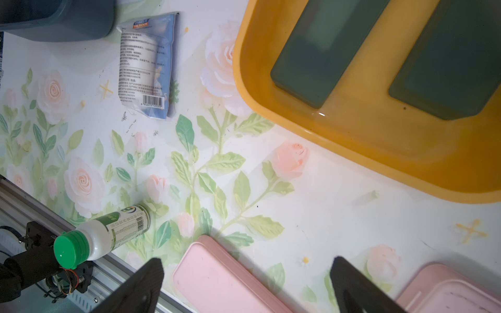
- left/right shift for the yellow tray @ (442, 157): right by 7.9 in
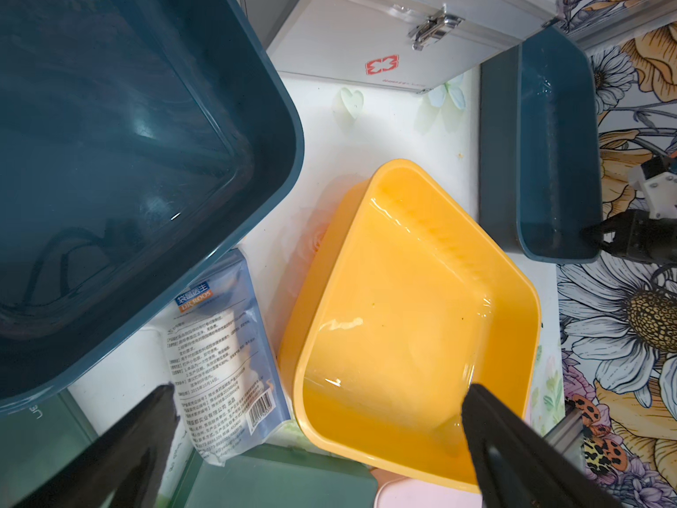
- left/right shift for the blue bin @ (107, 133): left by 6.3 in
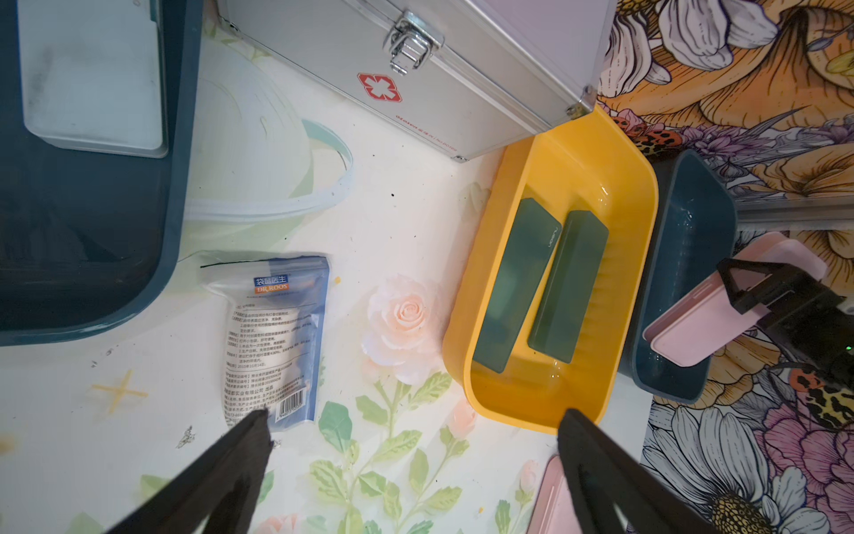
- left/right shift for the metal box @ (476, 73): right by 1.6 in
